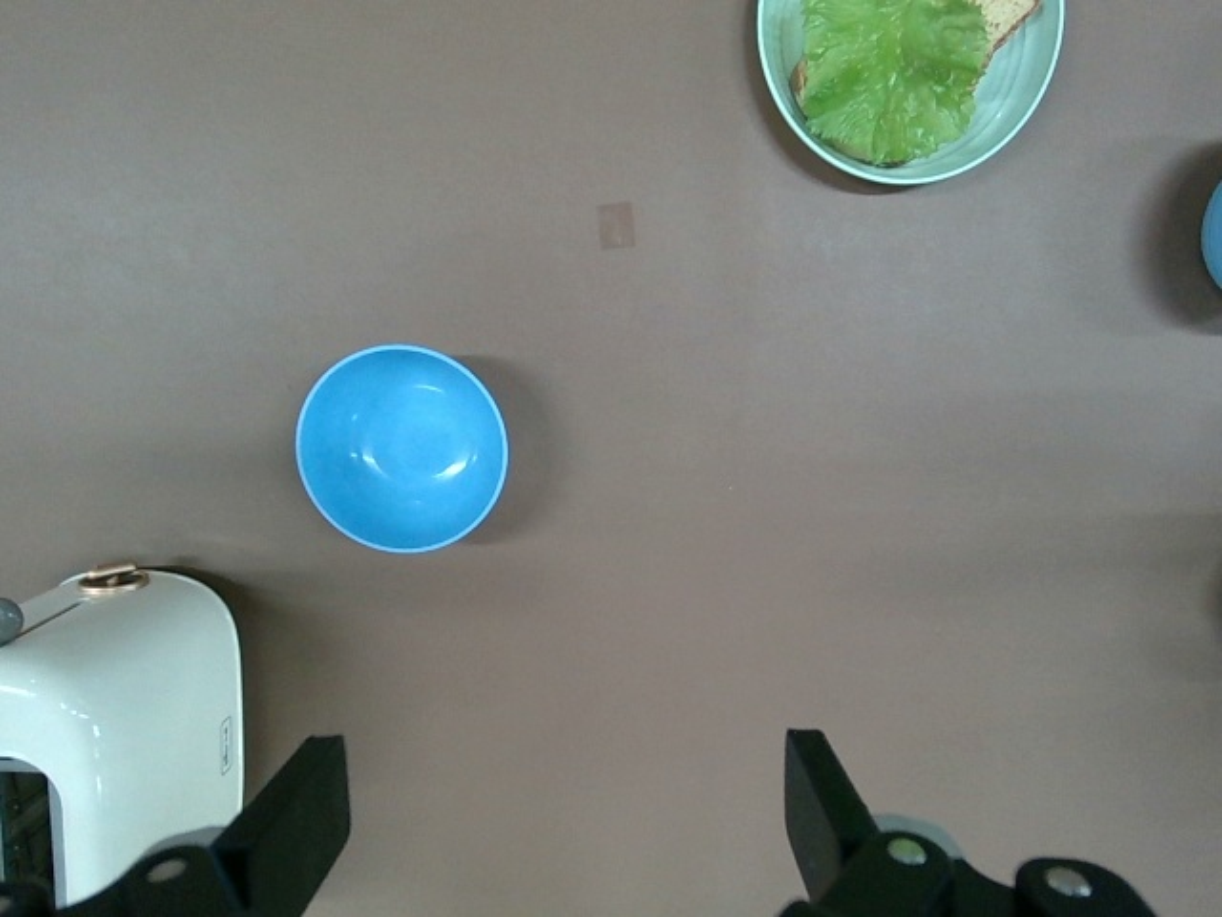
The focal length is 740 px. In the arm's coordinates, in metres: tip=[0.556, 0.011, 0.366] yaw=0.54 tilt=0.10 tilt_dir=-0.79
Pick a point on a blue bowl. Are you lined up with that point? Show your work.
Blue bowl: at (401, 430)
Where the gripper would land: (590, 458)
Error right in the picture: about -0.130 m
Error up in the picture: about 0.026 m
Picture right, in the arm's axes = (cos(yaw), sin(yaw)) = (cos(0.54), sin(0.54)) = (0.858, 0.514)
Picture up, in the arm's axes = (-sin(yaw), cos(yaw)) = (-0.514, 0.858)
Move = error right * picture right + error up * picture up = -0.130 * (0.858, 0.514) + 0.026 * (-0.514, 0.858) = (-0.125, -0.045) m
Goal = tip + move = (0.556, 0.011) + (-0.125, -0.045) = (0.431, -0.034) m
Length of the move = sqrt((-0.125)^2 + (-0.045)^2) = 0.133 m
Lined up (within 0.02 m)? 0.133 >= 0.02, so no
